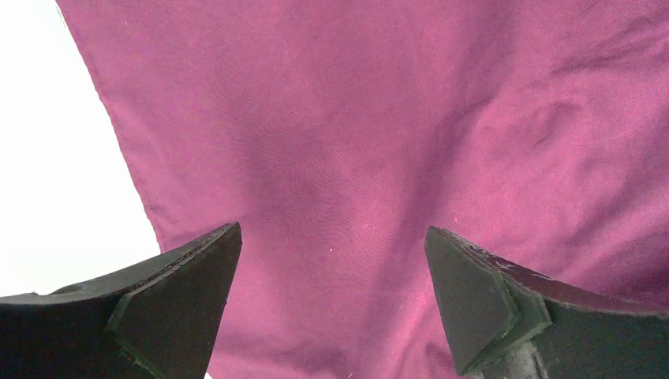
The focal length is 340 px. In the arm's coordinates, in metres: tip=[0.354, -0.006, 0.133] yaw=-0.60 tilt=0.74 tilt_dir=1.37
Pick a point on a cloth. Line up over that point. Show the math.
Cloth: pixel (342, 124)
Spot straight below the gripper: (384, 188)
Offset right in the image ≈ -0.034 m
Offset up in the image ≈ 0.047 m
Image right, in the arm's axes = (cos(yaw), sin(yaw)) = (cos(-0.60), sin(-0.60)) = (0.825, -0.565)
Image up, in the arm's axes = (-sin(yaw), cos(yaw)) = (0.565, 0.825)
Move = offset right * image right + offset up * image up = -0.034 * (0.825, -0.565) + 0.047 * (0.565, 0.825) = (-0.001, 0.058) m
Goal = tip + move = (0.354, -0.006) + (-0.001, 0.058) = (0.353, 0.052) m
Distance to move = sqrt((-0.001)^2 + 0.058^2) = 0.058 m
Lined up already (within 0.02 m)? 0.058 >= 0.02, so no
